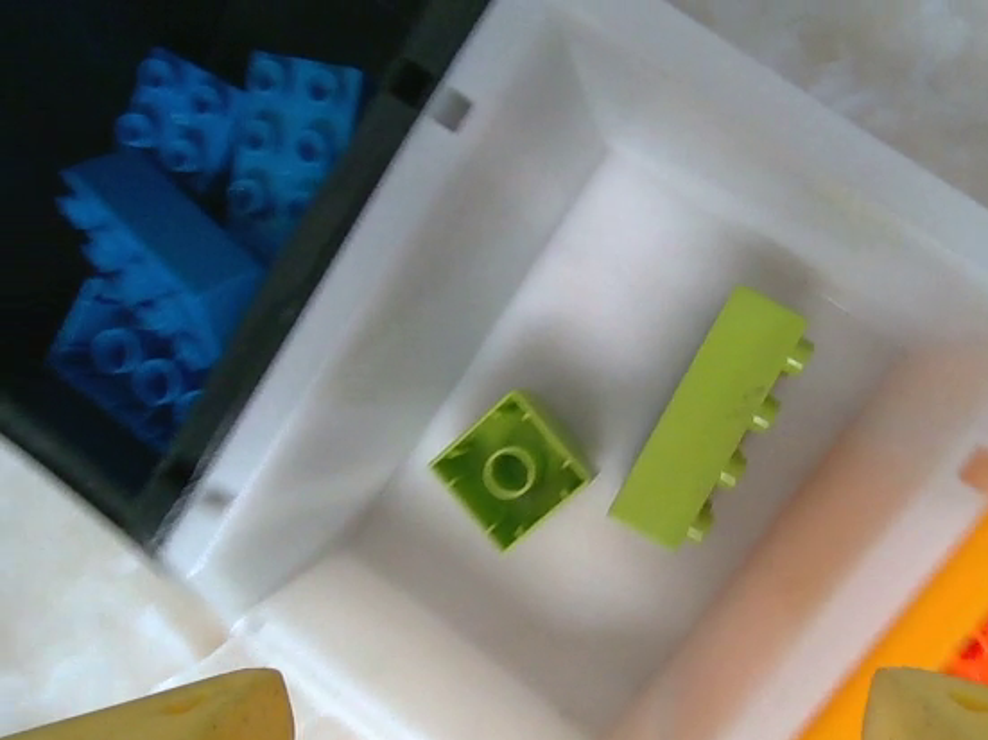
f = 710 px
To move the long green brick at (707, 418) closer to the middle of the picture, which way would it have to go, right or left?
Left
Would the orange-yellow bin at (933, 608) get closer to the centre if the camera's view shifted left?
No
